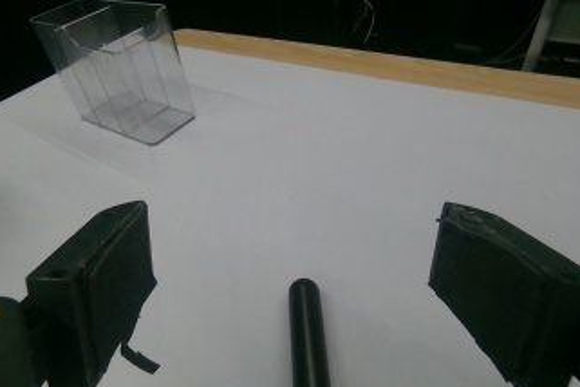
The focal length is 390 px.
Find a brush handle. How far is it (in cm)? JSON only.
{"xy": [309, 353], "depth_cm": 17.5}
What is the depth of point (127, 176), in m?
0.322
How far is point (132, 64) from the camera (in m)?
0.307
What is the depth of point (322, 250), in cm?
23.7
